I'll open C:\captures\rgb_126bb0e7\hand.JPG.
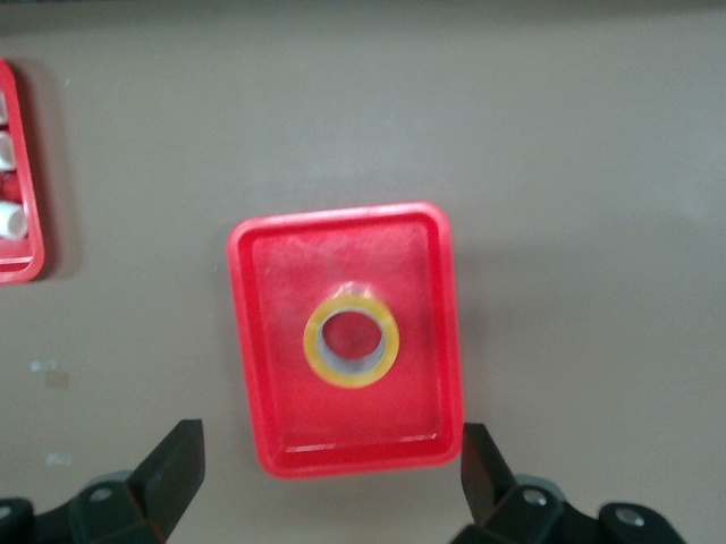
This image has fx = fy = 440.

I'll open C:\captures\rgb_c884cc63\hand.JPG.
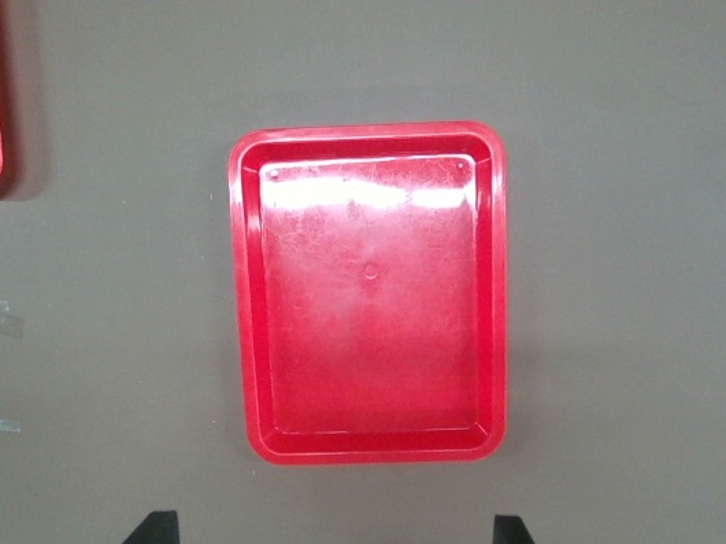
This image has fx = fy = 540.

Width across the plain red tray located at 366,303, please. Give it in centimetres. 26.4 centimetres
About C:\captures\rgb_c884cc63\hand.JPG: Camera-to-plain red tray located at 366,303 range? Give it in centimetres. 55.4 centimetres
